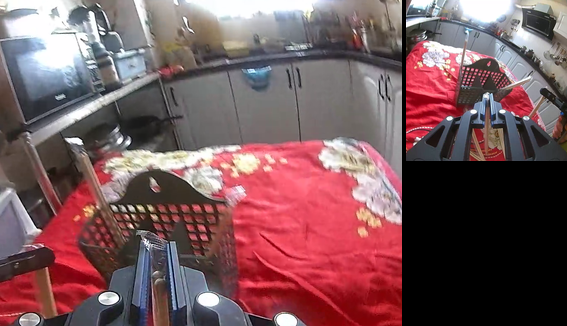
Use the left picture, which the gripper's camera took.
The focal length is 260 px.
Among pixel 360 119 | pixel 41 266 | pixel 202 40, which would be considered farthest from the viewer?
pixel 202 40

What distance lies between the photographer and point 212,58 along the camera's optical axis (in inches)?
76.07

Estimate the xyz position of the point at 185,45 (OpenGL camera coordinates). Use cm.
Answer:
(-8.6, 89.5, -179.0)

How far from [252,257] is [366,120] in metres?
1.429

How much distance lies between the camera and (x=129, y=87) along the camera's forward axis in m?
1.099

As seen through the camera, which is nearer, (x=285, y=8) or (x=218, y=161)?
(x=218, y=161)

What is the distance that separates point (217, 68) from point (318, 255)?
4.611 ft

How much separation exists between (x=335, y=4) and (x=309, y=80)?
36.44 inches

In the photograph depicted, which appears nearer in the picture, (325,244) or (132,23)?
(325,244)

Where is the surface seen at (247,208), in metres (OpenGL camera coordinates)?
(0.083, -0.078, -0.434)

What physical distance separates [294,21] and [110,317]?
2.228 metres

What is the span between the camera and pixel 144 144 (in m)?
1.356

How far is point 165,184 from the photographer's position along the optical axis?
0.285 metres

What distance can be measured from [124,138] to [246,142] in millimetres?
939

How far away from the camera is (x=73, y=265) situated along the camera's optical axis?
0.369 m

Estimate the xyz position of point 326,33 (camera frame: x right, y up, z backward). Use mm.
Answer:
(1026, 1020, -1638)

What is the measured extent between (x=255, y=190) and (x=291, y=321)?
16.70 inches

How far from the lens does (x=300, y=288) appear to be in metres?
0.254

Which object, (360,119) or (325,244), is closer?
(325,244)

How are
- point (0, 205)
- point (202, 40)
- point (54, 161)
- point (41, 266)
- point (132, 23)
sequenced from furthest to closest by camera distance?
point (202, 40) → point (132, 23) → point (54, 161) → point (0, 205) → point (41, 266)

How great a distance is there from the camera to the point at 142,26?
167.0 cm

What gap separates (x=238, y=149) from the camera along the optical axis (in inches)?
25.49

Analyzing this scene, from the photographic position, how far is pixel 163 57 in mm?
1987
